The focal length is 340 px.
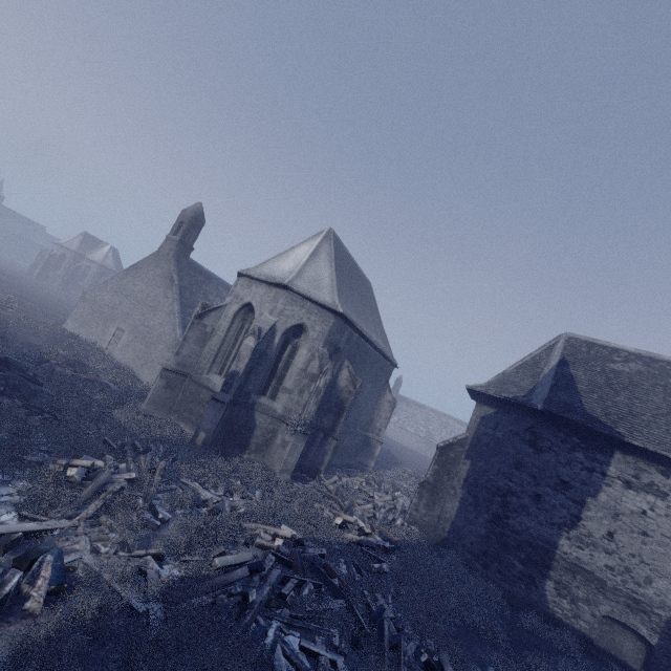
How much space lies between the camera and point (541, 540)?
12.2 meters

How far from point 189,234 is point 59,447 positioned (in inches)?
822

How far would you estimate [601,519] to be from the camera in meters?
11.7

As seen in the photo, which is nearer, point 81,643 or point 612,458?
point 81,643

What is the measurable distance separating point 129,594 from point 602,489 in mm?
14504

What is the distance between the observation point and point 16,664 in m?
3.61

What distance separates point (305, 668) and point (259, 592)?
1690 mm

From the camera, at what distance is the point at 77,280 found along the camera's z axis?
64.2 metres

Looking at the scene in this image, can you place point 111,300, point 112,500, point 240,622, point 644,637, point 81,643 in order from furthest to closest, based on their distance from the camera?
point 111,300
point 644,637
point 112,500
point 240,622
point 81,643

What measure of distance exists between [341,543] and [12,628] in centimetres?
797

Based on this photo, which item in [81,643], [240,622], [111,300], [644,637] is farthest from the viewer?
[111,300]

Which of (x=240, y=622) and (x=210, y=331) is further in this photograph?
(x=210, y=331)

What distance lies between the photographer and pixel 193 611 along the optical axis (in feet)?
17.5

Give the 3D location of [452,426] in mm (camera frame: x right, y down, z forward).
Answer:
(23193, 17993, 66562)

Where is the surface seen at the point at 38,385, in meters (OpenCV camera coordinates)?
(-10.38, 1.74, 11.71)

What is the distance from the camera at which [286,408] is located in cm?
1462

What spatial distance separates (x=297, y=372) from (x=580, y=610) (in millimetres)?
12982

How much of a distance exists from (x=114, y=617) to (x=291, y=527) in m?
5.78

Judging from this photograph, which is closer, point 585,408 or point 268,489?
point 268,489

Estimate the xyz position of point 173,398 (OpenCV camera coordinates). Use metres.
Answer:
(-7.11, 2.78, 14.72)

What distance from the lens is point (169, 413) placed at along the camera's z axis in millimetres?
14711

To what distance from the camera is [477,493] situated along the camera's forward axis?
46.9ft

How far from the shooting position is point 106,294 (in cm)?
2617
